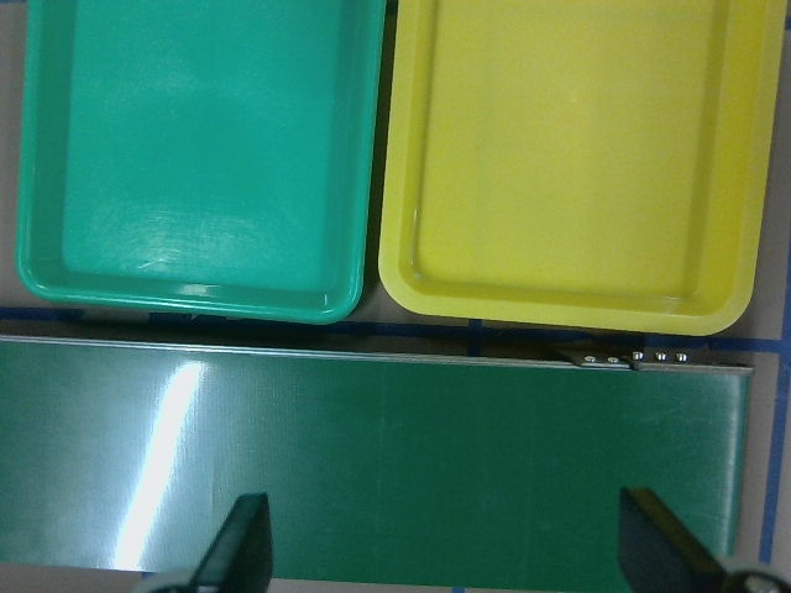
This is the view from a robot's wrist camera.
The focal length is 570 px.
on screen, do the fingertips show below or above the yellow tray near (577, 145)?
In the image, the fingertips are below the yellow tray near (577, 145).

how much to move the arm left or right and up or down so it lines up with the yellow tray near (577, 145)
119 millimeters to the right and 139 millimeters up in the gripper's own frame.

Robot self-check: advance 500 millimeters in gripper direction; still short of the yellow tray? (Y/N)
N

